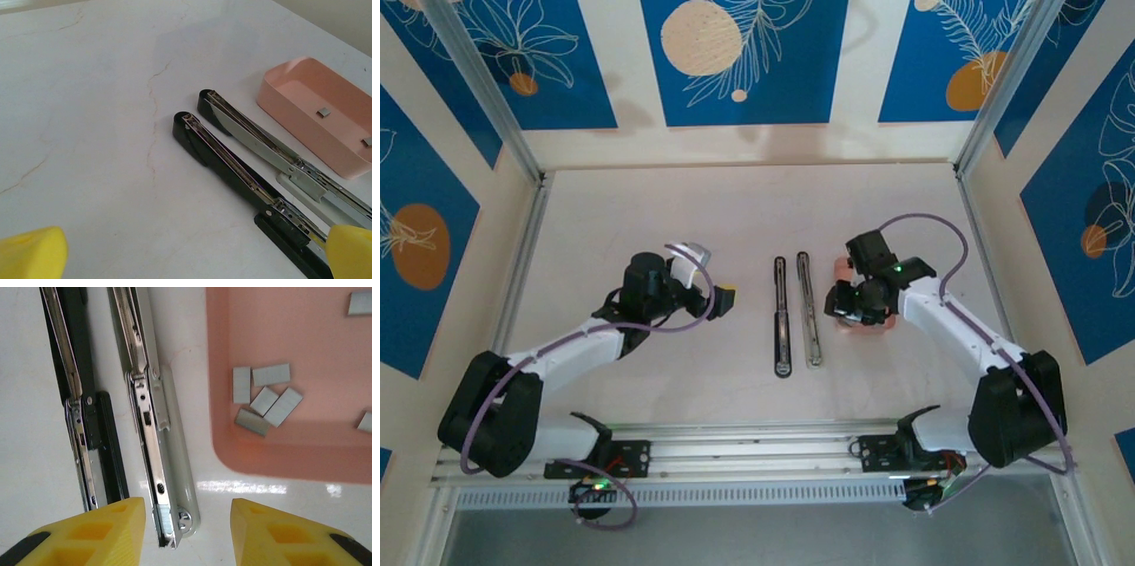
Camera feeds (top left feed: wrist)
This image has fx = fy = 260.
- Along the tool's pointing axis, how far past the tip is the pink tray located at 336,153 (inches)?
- 8.0 inches
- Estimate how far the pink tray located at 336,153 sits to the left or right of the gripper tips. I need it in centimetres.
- right: 16.9 centimetres
